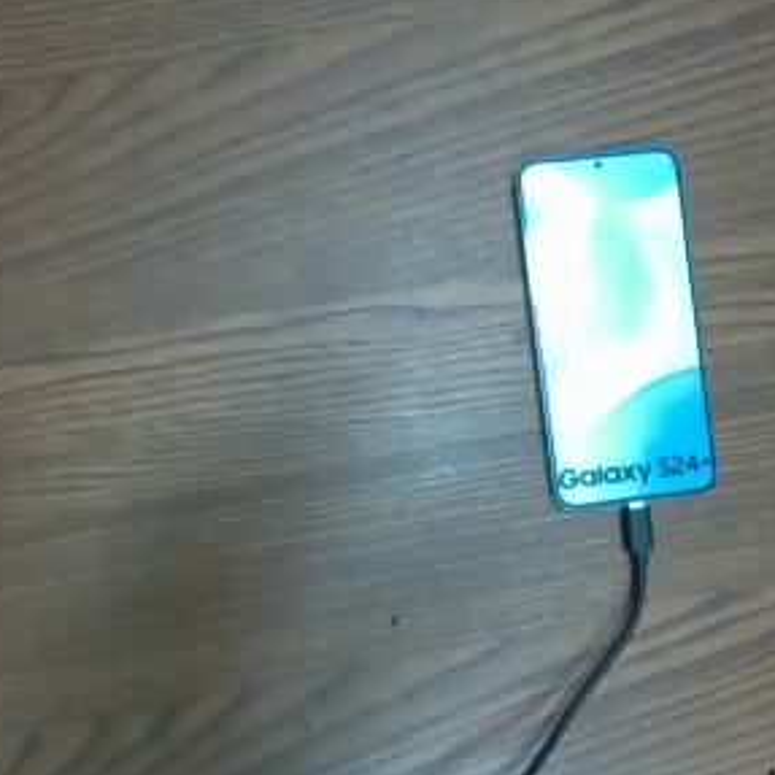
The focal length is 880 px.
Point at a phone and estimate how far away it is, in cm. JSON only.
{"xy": [614, 325], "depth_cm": 39.7}
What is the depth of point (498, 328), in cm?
40.1
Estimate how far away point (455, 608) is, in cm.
40.0
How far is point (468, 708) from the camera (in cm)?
40.1
